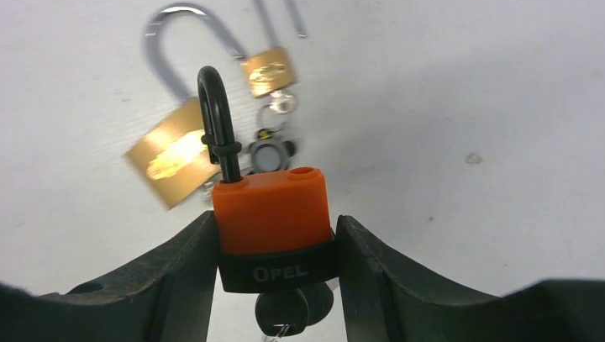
Relative to the camera, the smaller padlock at x=270, y=71 is deeper than the key at x=284, y=311 by 9.7 centimeters.
The distance from the camera to the spot at pixel x=318, y=57 is 25.5 centimeters.
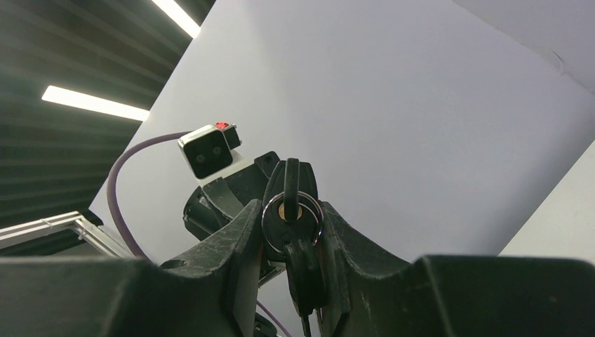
Relative to the camera, the spot at pixel x=88, y=87 is deeper than the spot at pixel x=558, y=114 by 150.9 centimeters.
The distance from the camera to the spot at pixel x=83, y=40 is 196.4 centimeters.
